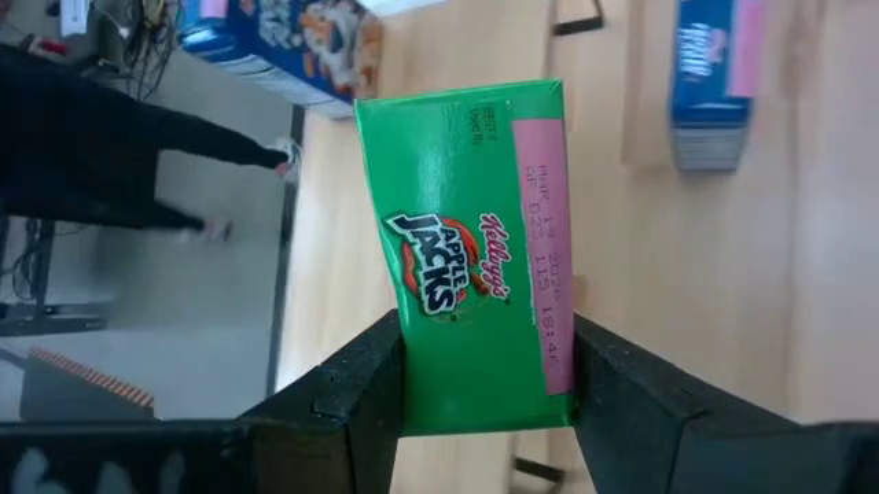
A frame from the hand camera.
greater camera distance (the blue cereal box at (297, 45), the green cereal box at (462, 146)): the blue cereal box
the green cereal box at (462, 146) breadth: 3.4 cm
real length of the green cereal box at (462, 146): 6.5 cm
